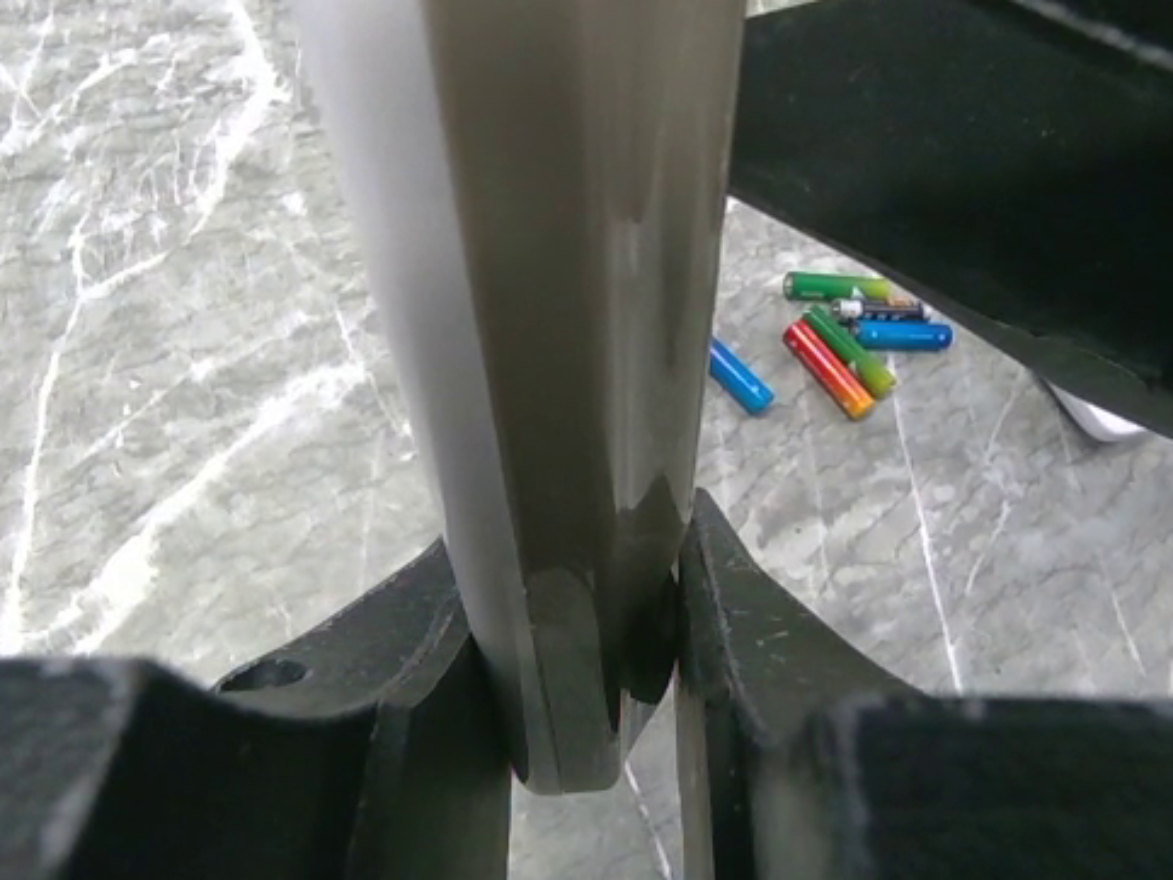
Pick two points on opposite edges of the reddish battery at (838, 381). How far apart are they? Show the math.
True span ≈ 4.4 cm
Edges: (790, 326), (866, 414)
Span in the image = √((866 - 790)² + (414 - 326)²) = 116 px
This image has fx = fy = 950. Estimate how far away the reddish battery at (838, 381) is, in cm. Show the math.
Depth = focal length · true span / span in the image = 950 · 4.4 / 116 = 36.0 cm
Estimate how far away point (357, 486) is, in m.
0.29
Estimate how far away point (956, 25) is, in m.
0.10
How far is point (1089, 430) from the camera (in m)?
0.38
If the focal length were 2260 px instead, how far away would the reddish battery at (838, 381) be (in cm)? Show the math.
Depth = focal length · true span / span in the image = 2260 · 4.4 / 116 = 85.7 cm
